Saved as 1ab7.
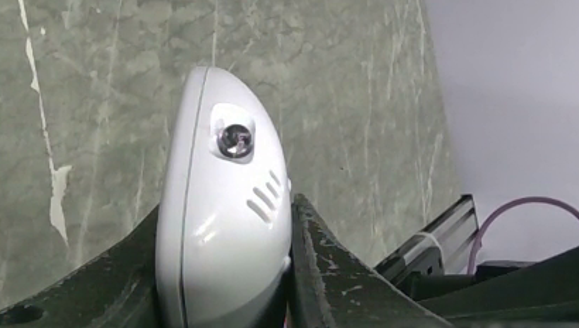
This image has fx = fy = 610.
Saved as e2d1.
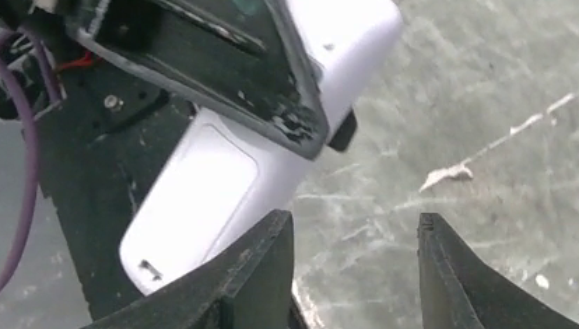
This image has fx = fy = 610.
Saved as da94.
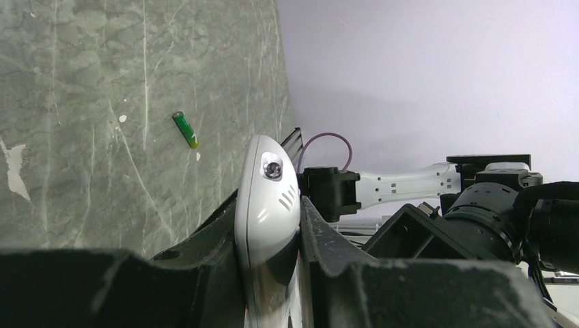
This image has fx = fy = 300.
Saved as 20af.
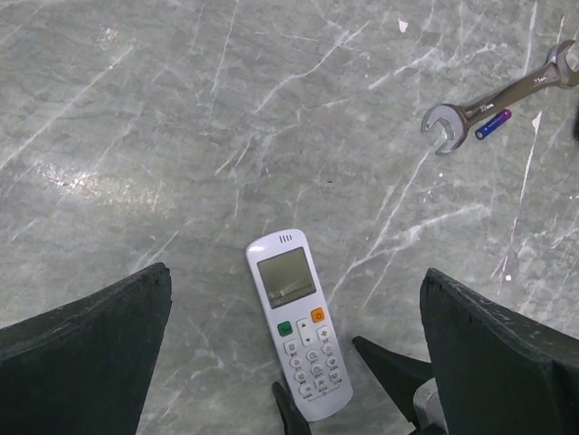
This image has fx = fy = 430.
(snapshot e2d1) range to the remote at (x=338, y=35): 193 mm
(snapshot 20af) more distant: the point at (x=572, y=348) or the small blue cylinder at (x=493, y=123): the small blue cylinder at (x=493, y=123)
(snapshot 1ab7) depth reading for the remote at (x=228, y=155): 96 mm
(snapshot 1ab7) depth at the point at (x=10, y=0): 246 mm
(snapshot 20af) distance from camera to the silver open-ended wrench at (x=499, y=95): 403 mm
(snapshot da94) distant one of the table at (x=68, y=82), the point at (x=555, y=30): the point at (x=555, y=30)
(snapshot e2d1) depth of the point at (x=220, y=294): 92 mm
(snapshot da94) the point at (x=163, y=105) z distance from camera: 281 mm
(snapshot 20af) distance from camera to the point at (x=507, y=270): 405 mm
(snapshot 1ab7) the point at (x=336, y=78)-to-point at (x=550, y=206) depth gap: 253 mm
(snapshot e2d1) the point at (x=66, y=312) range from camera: 432 mm
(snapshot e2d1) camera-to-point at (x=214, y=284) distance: 98 mm
